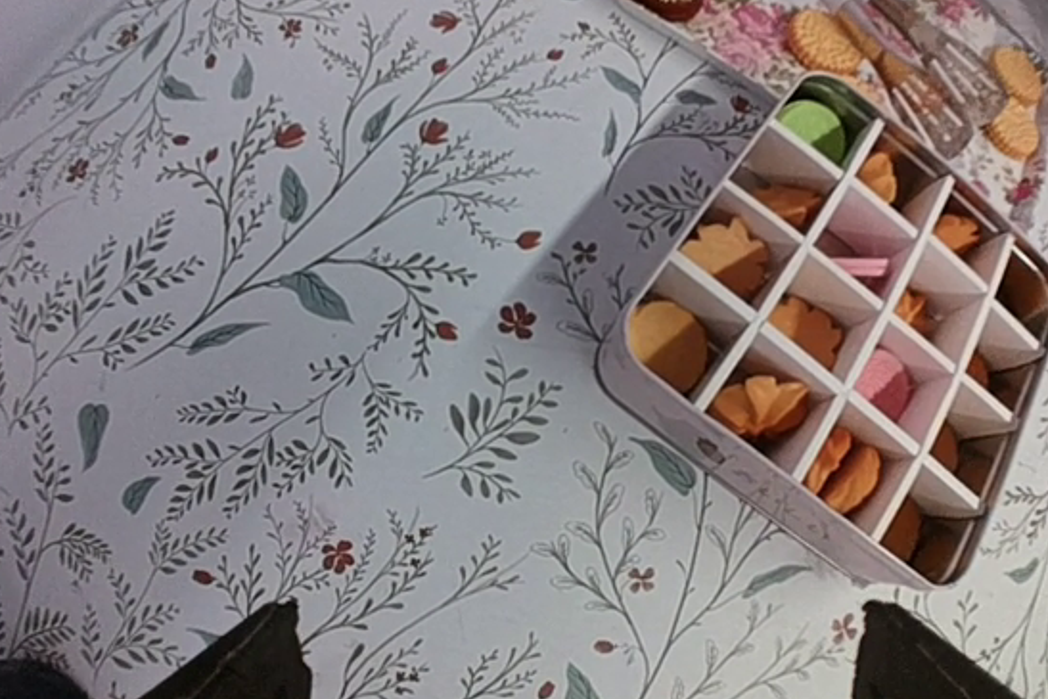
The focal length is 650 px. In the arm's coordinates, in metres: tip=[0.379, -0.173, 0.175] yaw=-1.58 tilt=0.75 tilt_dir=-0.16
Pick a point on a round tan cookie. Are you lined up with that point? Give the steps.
Round tan cookie: pixel (817, 39)
Spot straight below the gripper: (522, 565)
Error right in the image ~ 0.162 m
Error up in the image ~ 0.281 m
Image right, in the arm's axes = (cos(yaw), sin(yaw)) = (cos(-1.58), sin(-1.58)) = (-0.009, -1.000)
Image up, in the arm's axes = (-sin(yaw), cos(yaw)) = (1.000, -0.009)
Move = error right * image right + error up * image up = 0.162 * (-0.009, -1.000) + 0.281 * (1.000, -0.009) = (0.280, -0.165) m
New position = tip + move = (0.379, -0.173) + (0.280, -0.165) = (0.659, -0.338) m
Length of the move = sqrt(0.280**2 + (-0.165)**2) = 0.325 m
Lined up (within 0.02 m)? 0.325 >= 0.02, so no
